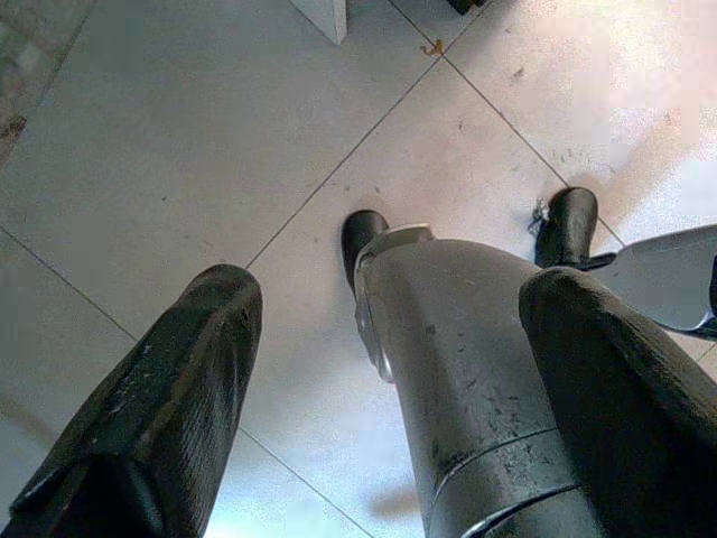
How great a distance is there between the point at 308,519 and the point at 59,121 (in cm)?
65.3

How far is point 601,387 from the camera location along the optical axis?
0.240 feet

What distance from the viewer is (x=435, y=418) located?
11.8 cm

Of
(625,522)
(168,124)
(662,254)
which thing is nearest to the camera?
(625,522)

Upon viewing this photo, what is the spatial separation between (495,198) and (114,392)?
1.956 ft

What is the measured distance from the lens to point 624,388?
68mm

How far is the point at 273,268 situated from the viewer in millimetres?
618

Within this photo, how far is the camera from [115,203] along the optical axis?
1.963 feet

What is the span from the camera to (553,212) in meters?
0.601

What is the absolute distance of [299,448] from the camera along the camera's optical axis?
669 millimetres

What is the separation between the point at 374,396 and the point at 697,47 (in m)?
0.622

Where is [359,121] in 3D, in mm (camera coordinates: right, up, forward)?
(-3, 187, 587)

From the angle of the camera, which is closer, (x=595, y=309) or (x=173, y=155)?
(x=595, y=309)

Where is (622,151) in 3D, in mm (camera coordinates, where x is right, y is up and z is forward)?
(344, 153, 602)

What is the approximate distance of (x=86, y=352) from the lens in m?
0.631

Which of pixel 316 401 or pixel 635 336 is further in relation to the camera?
pixel 316 401

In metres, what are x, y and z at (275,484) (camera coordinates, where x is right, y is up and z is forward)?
(-0.128, -0.322, 0.677)

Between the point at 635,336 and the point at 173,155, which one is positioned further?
the point at 173,155

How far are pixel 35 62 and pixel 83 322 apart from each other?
0.335 m

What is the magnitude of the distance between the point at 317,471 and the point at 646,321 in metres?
0.679

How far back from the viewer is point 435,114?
587 mm

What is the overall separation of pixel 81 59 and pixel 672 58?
74.8 cm

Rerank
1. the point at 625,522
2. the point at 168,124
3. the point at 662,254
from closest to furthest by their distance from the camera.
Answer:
the point at 625,522
the point at 662,254
the point at 168,124
